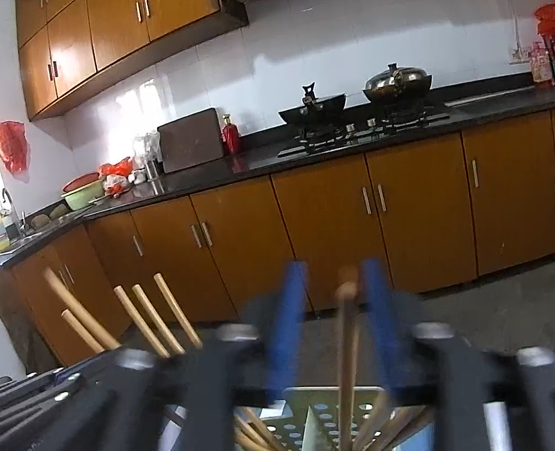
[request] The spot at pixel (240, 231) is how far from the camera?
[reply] 1.46 m.
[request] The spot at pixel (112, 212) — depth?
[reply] 1.62 m.
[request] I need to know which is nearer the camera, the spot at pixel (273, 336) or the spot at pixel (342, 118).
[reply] The spot at pixel (273, 336).
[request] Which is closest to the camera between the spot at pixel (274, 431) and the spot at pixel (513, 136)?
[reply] The spot at pixel (274, 431).
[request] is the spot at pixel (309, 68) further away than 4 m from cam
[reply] Nope.
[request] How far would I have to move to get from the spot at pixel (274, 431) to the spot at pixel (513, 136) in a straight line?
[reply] 1.31 m.
